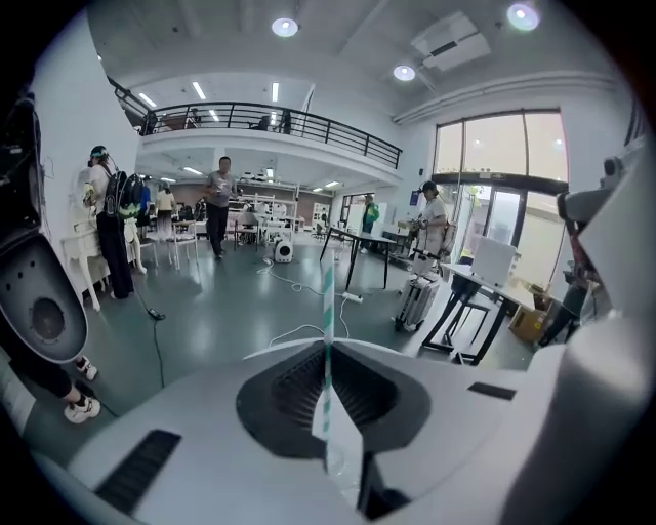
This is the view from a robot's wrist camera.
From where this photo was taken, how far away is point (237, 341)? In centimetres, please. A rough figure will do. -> Depth: 104 centimetres.
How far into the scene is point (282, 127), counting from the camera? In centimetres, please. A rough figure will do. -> Its depth is about 333 centimetres.
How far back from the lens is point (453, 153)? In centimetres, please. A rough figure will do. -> Approximately 307 centimetres.
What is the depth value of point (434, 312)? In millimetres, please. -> It's 1903 millimetres away.
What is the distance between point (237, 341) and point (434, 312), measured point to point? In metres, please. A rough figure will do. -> 2.39 metres
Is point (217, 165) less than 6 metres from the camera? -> Yes
